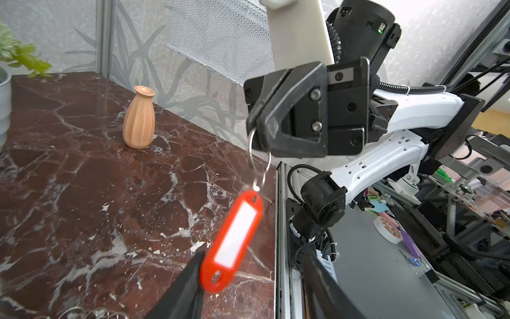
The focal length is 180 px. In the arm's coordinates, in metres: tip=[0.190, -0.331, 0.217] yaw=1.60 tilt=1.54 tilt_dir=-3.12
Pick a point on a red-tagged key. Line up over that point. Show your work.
Red-tagged key: pixel (224, 257)
Spot straight below the gripper: below the image
Offset right in the image ~ -0.018 m
Offset up in the image ~ -0.009 m, after correcting for the viewing angle (in raw pixels, the point is above the landing spot)
Image right, in the arm's axes = (cos(yaw), sin(yaw)) = (cos(1.60), sin(1.60)) = (-0.029, 1.000)
Image up, in the arm's axes = (-sin(yaw), cos(yaw)) = (-1.000, -0.029)
Move = offset right * image right + offset up * image up = -0.018 * (-0.029, 1.000) + (-0.009) * (-1.000, -0.029) = (0.010, -0.018) m
Goal = tip + move = (0.190, -0.331) + (0.010, -0.018) = (0.200, -0.349) m
Length of the move = sqrt(0.010**2 + (-0.018)**2) = 0.021 m
Lined up before moving (within 0.02 m)? 0.021 >= 0.02, so no
